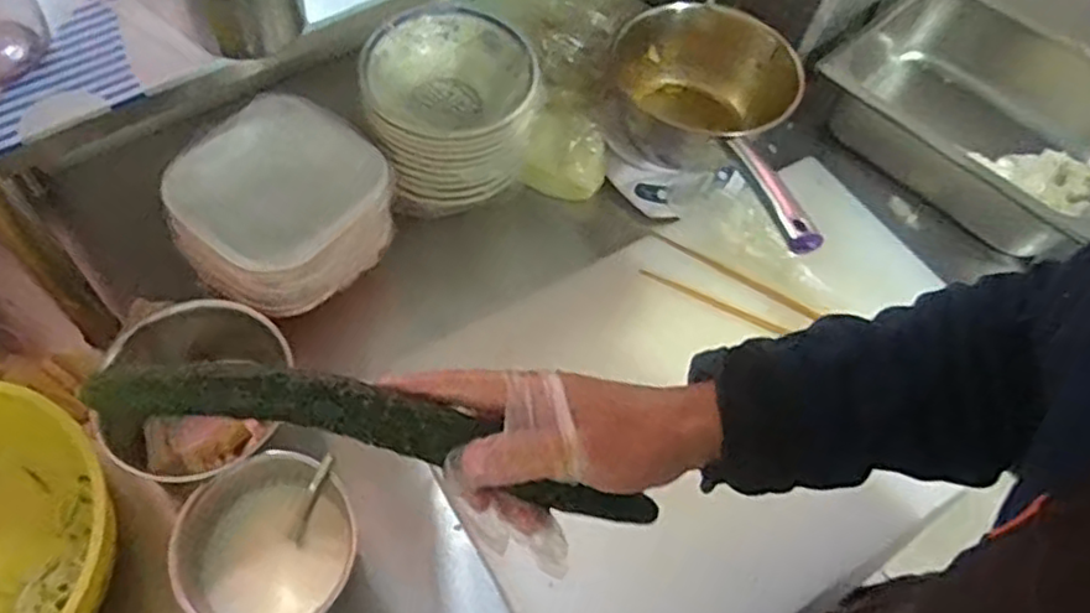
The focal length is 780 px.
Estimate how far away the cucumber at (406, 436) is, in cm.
38.8
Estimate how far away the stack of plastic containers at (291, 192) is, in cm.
76.0
